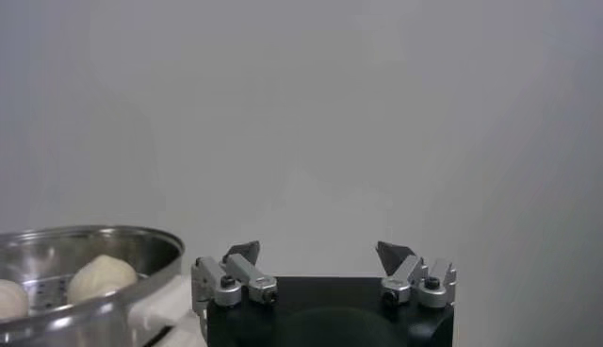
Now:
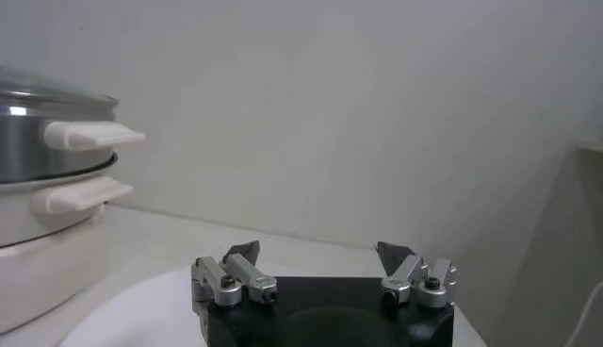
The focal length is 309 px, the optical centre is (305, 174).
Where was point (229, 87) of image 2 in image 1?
[280, 193]
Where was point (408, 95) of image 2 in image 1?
[464, 183]
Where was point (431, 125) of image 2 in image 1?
[496, 211]
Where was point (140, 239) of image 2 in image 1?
out of view
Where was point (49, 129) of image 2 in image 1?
[131, 314]
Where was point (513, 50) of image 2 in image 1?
[576, 123]
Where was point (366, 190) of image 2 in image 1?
hidden
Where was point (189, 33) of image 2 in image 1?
[239, 148]
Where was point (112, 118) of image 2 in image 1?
[181, 269]
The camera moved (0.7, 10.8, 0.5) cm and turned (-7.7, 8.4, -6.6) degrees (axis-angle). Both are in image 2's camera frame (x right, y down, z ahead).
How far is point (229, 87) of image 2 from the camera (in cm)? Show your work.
Same point in image 1: (280, 193)
Lens distortion: small
Without the rotation = (280, 193) rotated by (7.7, -8.4, 6.6) degrees = (234, 146)
Disparity in y = 146 − 87 = 59 px
Pixels from centre = 146 − 174 = -28 px
Depth = (focal length × move down − pixels from centre × move ahead) ÷ disparity = (309 × 10.8 − (-28) × 0.5) ÷ 59 = (3337.2 − (-14)) ÷ 59 = 3351.2 ÷ 59 = 56.8 cm
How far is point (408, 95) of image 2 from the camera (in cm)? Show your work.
Same point in image 1: (464, 183)
Lens distortion: small
Without the rotation = (464, 183) rotated by (7.7, -8.4, 6.6) degrees = (411, 157)
Disparity in y = 157 − 95 = 62 px
Pixels from centre = 157 − 174 = -17 px
Depth = (focal length × move down − pixels from centre × move ahead) ÷ disparity = (309 × 10.8 − (-17) × 0.5) ÷ 62 = (3337.2 − (-8.5)) ÷ 62 = 3345.7 ÷ 62 = 54.0 cm
